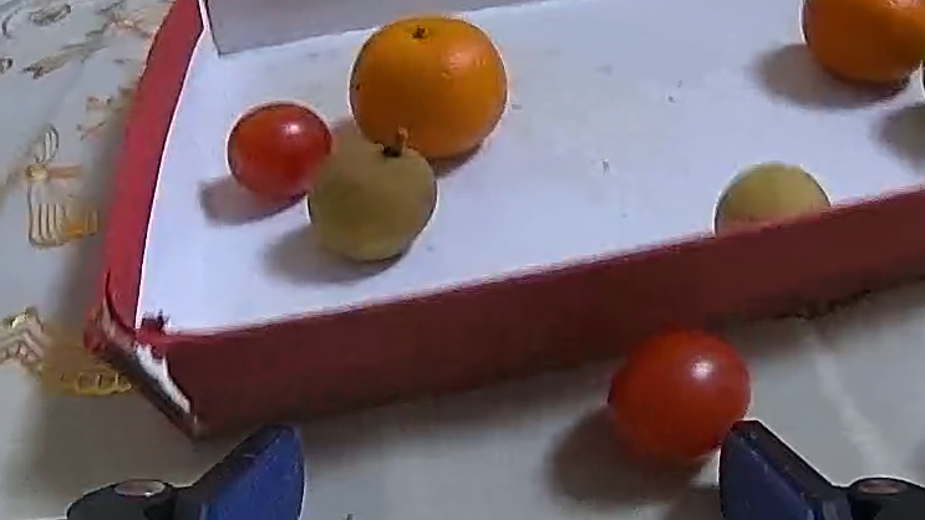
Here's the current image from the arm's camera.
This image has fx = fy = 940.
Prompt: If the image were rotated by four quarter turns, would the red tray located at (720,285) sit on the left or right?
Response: Right.

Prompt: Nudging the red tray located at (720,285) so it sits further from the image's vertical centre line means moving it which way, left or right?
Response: Right.

